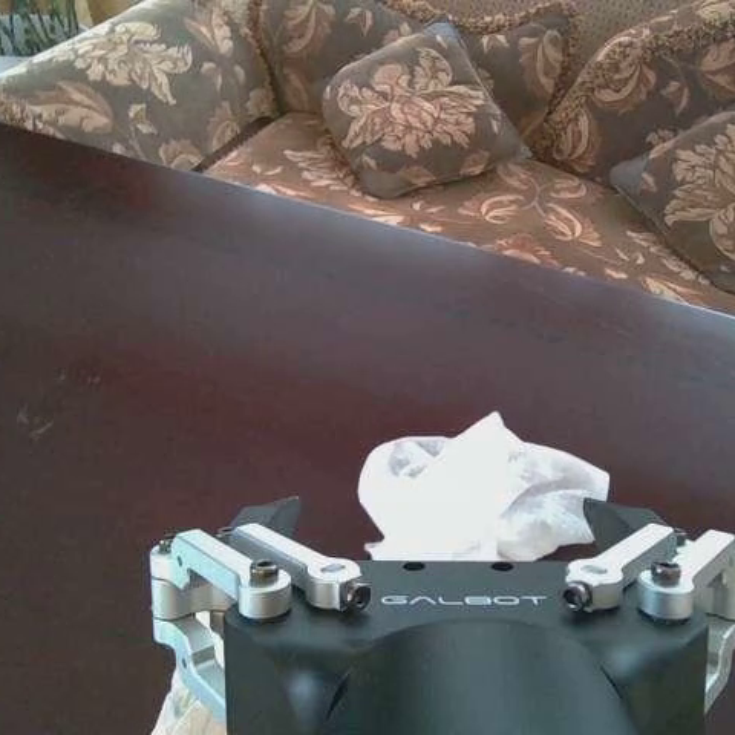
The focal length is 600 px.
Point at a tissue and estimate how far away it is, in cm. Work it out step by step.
Position in the image: (469, 480)
Opposite edges: (359, 486), (610, 486)
Span in pixels = 610 - 359 = 251 px
Actual span ≈ 12.3 cm
Distance = focal length · actual span / span in pixels = 600 · 12.3 / 251 = 29.4 cm
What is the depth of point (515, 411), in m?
0.34
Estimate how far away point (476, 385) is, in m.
0.34
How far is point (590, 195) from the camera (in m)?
1.21
